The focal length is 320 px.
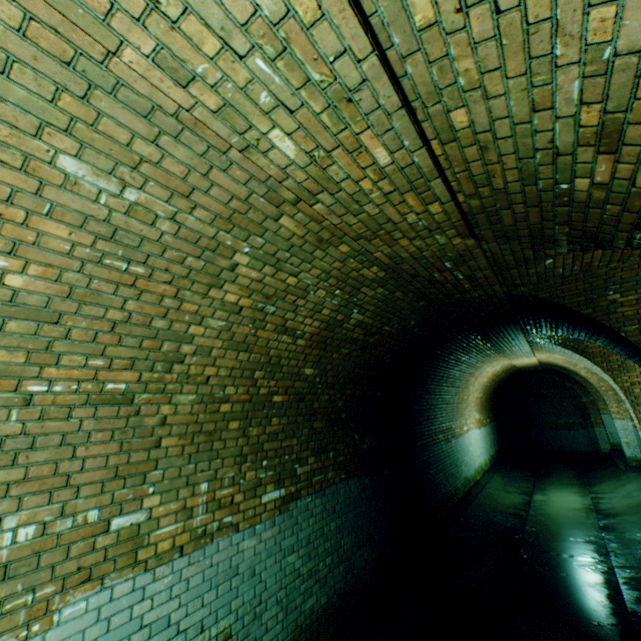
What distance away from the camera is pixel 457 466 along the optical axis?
9.94 meters

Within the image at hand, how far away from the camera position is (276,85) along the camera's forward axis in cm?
140

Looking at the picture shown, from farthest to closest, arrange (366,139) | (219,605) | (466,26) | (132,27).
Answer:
(219,605), (366,139), (466,26), (132,27)

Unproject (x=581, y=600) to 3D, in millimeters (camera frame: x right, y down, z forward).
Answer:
(4433, 4756, 5445)

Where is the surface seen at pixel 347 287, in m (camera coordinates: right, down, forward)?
(0.30, -0.36, 3.58)

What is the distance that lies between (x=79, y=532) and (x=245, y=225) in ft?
8.07

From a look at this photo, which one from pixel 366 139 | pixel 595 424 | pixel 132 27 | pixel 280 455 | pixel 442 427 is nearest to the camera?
pixel 132 27

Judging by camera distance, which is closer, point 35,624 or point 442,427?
point 35,624

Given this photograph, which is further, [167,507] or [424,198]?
[167,507]

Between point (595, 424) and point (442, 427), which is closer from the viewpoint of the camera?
point (442, 427)

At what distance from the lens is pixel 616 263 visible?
397 centimetres

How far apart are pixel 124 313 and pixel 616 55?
2.90m

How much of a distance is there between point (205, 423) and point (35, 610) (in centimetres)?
153

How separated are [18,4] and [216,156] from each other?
2.85ft

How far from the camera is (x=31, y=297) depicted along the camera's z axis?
188 centimetres

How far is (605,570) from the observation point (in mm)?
6305

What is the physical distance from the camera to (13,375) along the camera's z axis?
6.40ft

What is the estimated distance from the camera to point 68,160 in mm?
1589

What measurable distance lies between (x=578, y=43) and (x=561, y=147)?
64 cm

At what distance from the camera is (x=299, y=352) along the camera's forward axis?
3879 millimetres

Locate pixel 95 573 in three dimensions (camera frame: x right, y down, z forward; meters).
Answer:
(-1.60, 1.80, 2.28)

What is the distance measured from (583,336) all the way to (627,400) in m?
4.29

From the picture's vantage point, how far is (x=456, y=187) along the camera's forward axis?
232 cm
